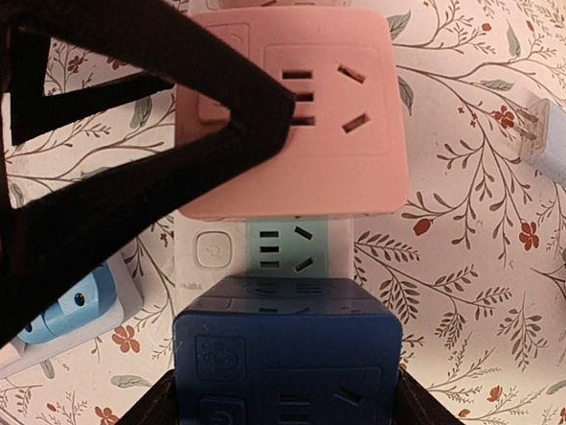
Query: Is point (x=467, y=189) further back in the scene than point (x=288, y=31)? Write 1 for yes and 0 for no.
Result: 1
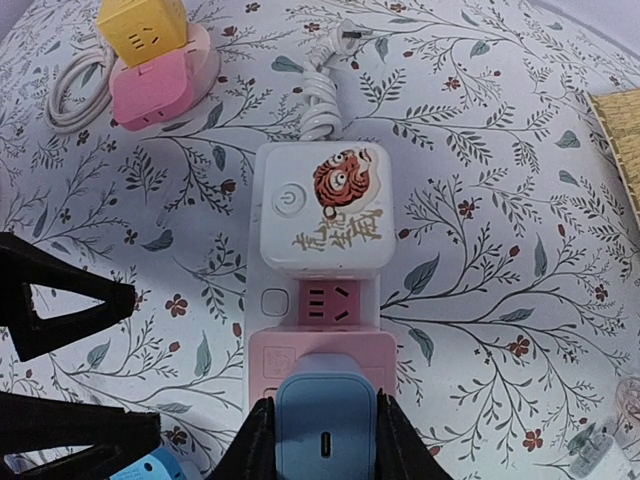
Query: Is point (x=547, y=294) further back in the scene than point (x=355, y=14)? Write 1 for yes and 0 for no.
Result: 0
